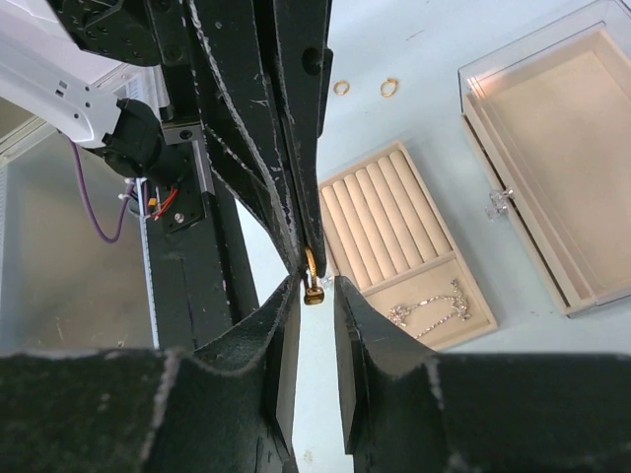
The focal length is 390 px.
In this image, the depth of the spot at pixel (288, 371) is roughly 10 cm.
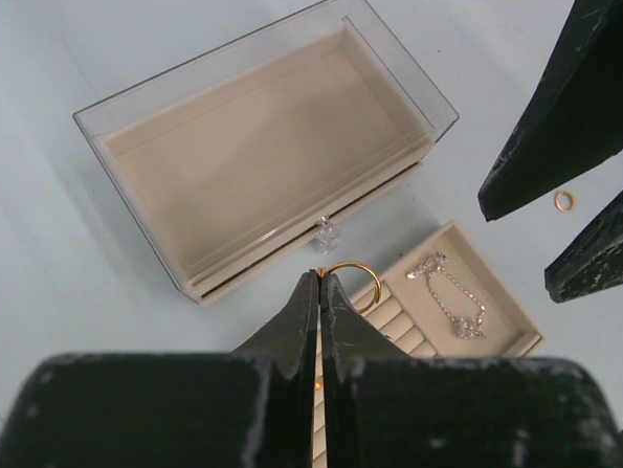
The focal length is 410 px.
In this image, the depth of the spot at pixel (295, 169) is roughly 34 cm.
